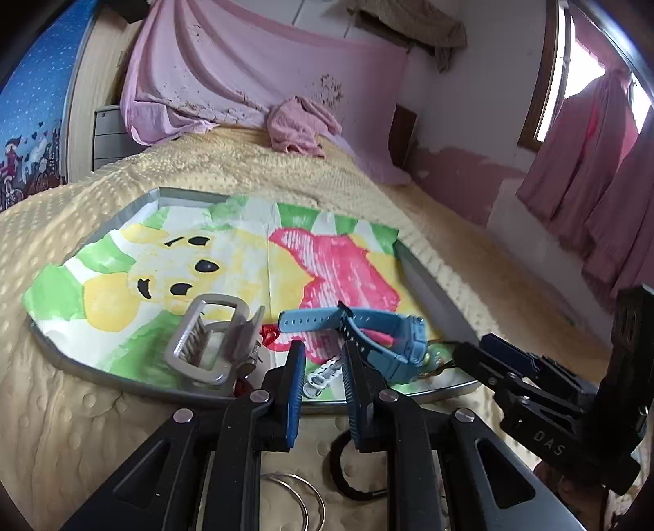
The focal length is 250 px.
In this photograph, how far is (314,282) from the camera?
9.85 inches

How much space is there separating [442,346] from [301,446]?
0.568ft

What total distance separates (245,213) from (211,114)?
0.962 metres

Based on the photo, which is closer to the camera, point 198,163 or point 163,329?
point 163,329

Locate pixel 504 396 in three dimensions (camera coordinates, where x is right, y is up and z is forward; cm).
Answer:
(10.5, -6.5, 10.8)

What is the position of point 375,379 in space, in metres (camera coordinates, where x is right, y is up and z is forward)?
(0.020, -0.036, 0.090)

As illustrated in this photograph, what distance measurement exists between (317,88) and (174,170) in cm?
126.0

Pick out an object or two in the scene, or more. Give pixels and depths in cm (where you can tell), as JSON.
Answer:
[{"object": "tray", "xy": [433, 286], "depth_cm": 28.2}, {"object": "white chain bracelet", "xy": [323, 374]}]

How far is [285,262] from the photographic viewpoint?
0.864ft

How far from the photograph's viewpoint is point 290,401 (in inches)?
2.85

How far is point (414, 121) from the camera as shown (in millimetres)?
1397

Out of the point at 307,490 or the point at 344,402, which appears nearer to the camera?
the point at 307,490

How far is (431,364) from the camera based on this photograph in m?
0.181

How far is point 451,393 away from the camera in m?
0.164

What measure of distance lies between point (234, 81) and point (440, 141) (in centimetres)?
124.6

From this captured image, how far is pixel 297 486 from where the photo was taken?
0.311ft

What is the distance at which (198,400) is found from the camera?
9.9 centimetres

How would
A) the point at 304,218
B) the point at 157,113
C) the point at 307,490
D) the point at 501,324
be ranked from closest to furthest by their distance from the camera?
the point at 307,490, the point at 304,218, the point at 501,324, the point at 157,113
